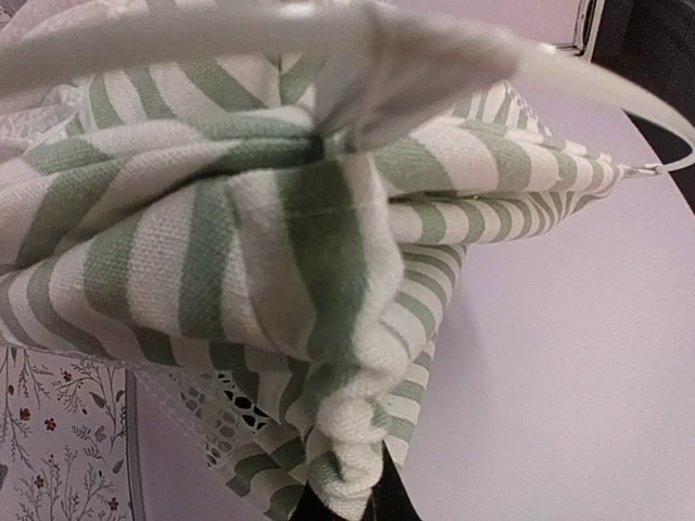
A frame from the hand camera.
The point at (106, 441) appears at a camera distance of 398 mm.
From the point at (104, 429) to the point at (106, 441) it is 17 mm.
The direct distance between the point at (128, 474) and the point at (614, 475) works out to 656 mm.
